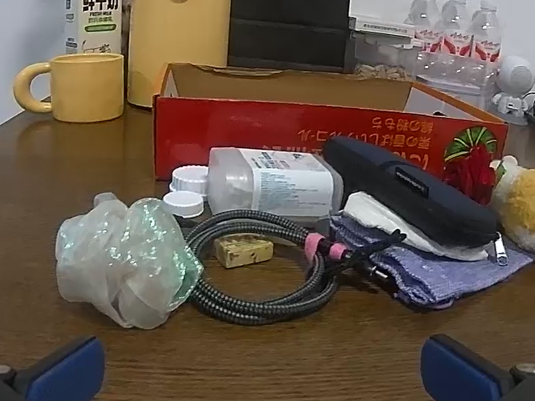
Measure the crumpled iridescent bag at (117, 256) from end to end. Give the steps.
Physical size ≈ 6.3 cm
Endpoints: (84, 213), (167, 319)
Apparent size = √((167 − 84)² + (319 − 213)²) = 135 px
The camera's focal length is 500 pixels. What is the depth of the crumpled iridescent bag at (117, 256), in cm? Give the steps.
Depth = focal length × physical size / apparent size = 500 × 6.3 / 135 = 23.3 cm
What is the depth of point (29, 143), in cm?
48.6
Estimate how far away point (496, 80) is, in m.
0.86
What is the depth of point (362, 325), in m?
0.25
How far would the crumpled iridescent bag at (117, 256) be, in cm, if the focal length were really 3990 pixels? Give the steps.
Depth = focal length × physical size / apparent size = 3990 × 6.3 / 135 = 186.2 cm
